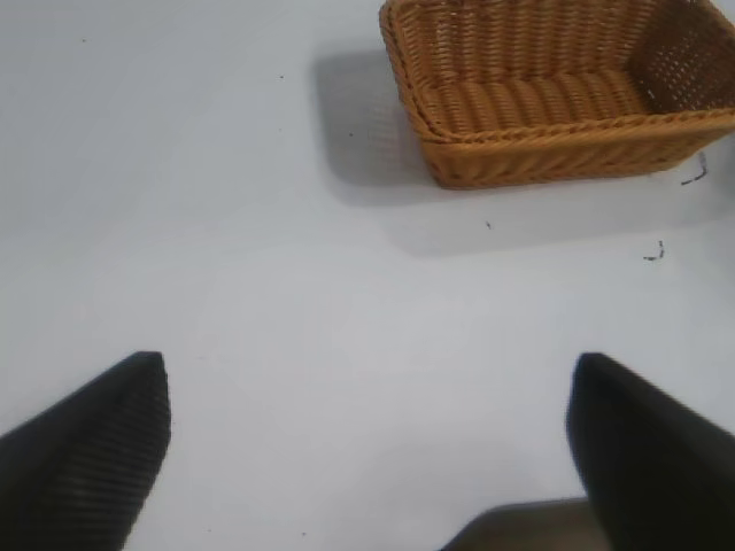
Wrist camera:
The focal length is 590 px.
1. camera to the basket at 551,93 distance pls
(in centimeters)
50.0 cm, roughly.
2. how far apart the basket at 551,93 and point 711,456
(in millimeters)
~461 mm
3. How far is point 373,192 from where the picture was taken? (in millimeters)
Roughly 439 mm.
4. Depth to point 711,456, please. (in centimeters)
The depth is 8.3 cm.
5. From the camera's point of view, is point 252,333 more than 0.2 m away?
yes
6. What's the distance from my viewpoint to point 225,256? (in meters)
About 0.402 m.
